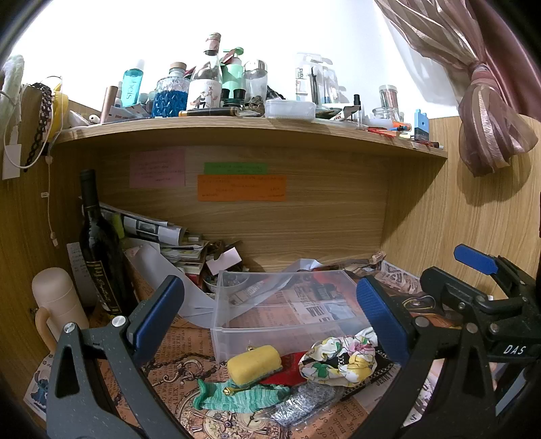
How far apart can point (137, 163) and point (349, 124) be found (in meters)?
0.452

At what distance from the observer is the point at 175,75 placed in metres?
0.249

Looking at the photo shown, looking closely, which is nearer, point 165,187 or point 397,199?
point 165,187

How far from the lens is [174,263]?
0.362 meters

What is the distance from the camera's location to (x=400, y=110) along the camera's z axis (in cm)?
44.7

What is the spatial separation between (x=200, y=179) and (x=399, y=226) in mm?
534

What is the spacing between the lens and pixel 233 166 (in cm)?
45.6

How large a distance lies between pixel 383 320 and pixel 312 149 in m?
0.460

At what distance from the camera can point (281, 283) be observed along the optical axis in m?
0.401

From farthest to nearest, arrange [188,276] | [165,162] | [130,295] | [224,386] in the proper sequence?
[165,162], [188,276], [130,295], [224,386]

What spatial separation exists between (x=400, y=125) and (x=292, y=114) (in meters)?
0.252

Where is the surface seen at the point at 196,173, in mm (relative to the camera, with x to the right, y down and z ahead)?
(-167, -101, 444)

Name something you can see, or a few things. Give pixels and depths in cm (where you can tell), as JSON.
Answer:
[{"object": "floral scrunchie", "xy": [339, 361], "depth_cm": 18.9}, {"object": "clear plastic bin", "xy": [236, 324]}, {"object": "beige flask", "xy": [57, 304]}, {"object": "silver scourer", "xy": [300, 403]}, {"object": "curtain", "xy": [490, 101]}, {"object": "red cloth", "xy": [287, 371], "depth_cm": 20.1}]

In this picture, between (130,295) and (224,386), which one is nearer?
(224,386)

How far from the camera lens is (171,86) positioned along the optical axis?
244 millimetres

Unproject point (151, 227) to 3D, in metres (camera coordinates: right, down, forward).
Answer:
(-0.210, 0.017, 0.324)

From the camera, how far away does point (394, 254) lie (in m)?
0.519

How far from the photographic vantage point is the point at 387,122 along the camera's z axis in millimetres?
315
